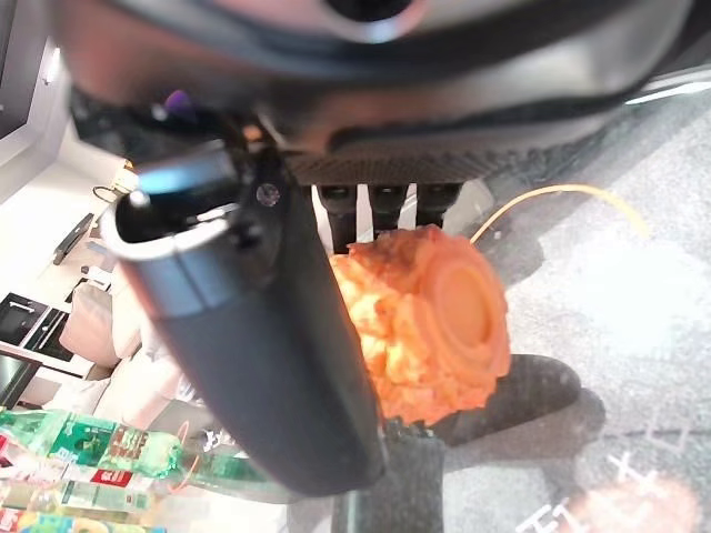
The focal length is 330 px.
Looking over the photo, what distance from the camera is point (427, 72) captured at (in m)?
0.043

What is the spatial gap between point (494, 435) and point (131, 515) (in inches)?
17.10

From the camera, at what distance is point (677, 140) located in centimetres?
17.9

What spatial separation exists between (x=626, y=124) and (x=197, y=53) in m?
0.258

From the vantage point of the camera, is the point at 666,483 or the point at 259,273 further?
the point at 666,483

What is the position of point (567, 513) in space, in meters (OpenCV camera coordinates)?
(0.094, 0.105, 0.147)

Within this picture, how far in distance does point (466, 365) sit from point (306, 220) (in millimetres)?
77

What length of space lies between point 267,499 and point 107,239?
36.6cm

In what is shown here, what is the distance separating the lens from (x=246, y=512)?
349mm

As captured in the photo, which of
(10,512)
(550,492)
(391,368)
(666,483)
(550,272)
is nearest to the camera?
(391,368)

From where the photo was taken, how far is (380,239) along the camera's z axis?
0.129 m

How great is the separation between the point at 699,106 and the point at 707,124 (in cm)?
1.6

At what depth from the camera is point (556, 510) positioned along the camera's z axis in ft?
0.494

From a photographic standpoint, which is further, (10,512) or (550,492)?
(10,512)

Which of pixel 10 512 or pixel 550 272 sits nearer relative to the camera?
pixel 550 272

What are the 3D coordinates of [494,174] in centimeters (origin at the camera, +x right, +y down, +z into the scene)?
(12.0, -8.4, 28.6)

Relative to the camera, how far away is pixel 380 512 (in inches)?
8.94

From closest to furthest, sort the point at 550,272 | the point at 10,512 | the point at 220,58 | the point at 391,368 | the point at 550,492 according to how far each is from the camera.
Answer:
the point at 220,58
the point at 391,368
the point at 550,492
the point at 550,272
the point at 10,512

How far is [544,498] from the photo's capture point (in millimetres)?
156

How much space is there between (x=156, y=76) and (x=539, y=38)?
48 millimetres

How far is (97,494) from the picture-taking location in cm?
40.0

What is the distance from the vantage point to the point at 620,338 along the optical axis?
160mm

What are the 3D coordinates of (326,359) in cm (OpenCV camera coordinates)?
(-0.5, 1.7, 6.7)
